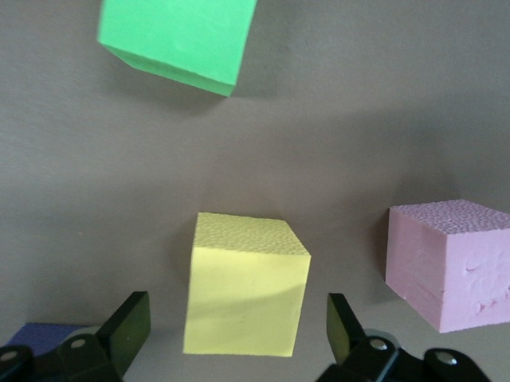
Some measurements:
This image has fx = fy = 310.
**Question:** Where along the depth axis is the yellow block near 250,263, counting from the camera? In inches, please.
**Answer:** around 5.9 in

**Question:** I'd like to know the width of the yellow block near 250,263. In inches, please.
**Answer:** around 2.3 in

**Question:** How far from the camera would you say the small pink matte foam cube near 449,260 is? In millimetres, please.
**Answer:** around 174 mm

